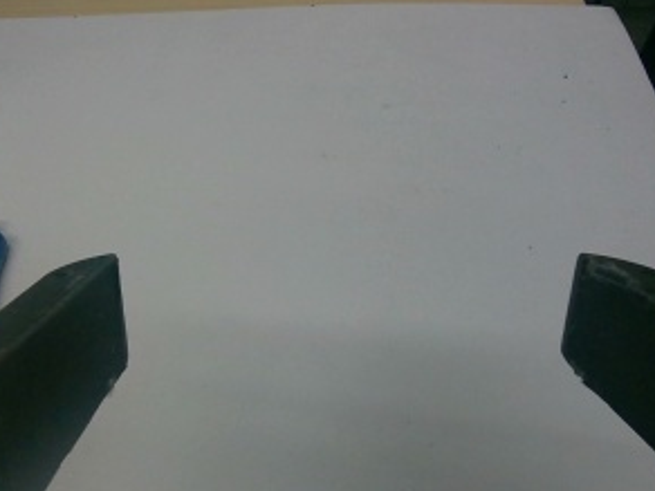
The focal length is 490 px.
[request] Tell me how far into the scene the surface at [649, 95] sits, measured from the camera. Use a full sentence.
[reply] The distance between the camera and the surface at [649, 95] comes out to 25.8 centimeters.
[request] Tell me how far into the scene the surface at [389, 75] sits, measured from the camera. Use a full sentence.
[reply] The distance between the camera and the surface at [389, 75] comes out to 28.9 centimeters.
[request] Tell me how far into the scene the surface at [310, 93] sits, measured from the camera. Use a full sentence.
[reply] The distance between the camera and the surface at [310, 93] comes out to 28.5 centimeters.
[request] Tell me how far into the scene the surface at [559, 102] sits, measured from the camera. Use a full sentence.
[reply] The distance between the camera and the surface at [559, 102] comes out to 26.0 centimeters.
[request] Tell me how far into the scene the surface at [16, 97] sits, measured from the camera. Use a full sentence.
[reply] The distance between the camera and the surface at [16, 97] comes out to 31.5 centimeters.
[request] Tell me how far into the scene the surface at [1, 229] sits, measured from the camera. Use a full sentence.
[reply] The distance between the camera and the surface at [1, 229] comes out to 23.3 centimeters.
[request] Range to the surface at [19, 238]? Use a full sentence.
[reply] By my estimate, the surface at [19, 238] is 22.8 centimeters from the camera.
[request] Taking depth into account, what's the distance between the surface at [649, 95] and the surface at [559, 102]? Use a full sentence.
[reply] Going straight from the surface at [649, 95] to the surface at [559, 102] covers 4.4 centimeters.
